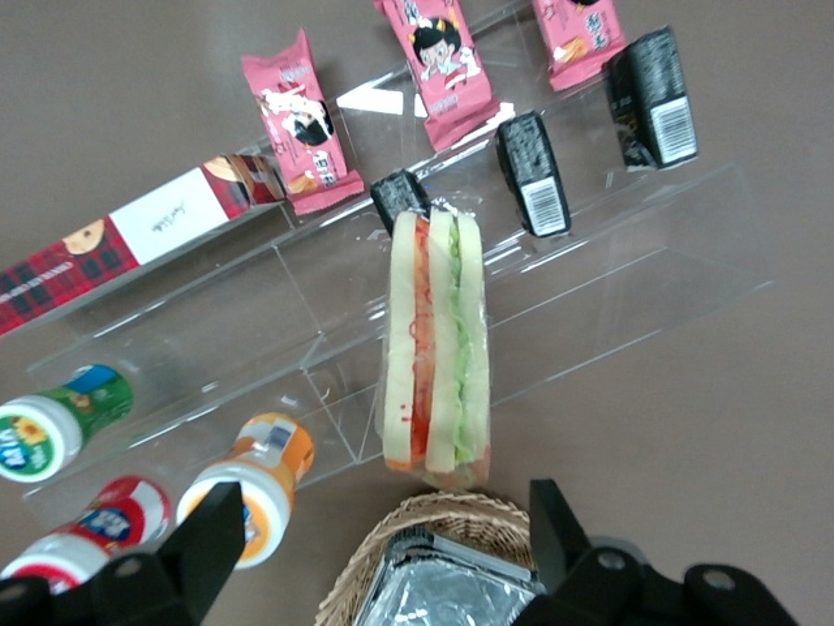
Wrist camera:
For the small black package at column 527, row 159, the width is 1.2 inches.
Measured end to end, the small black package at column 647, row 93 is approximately 2.8 inches.
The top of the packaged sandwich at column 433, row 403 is 10.2 inches above the tabletop.
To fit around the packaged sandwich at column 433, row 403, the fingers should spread 2.0 inches.
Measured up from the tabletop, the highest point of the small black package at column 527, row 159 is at 5.7 inches.
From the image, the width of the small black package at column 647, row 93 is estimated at 1.7 inches.
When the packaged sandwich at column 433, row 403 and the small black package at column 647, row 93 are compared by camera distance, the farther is the small black package.
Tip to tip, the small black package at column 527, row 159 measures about 2.8 inches.
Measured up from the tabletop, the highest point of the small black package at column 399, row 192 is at 5.7 inches.
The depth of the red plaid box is 13.2 inches.
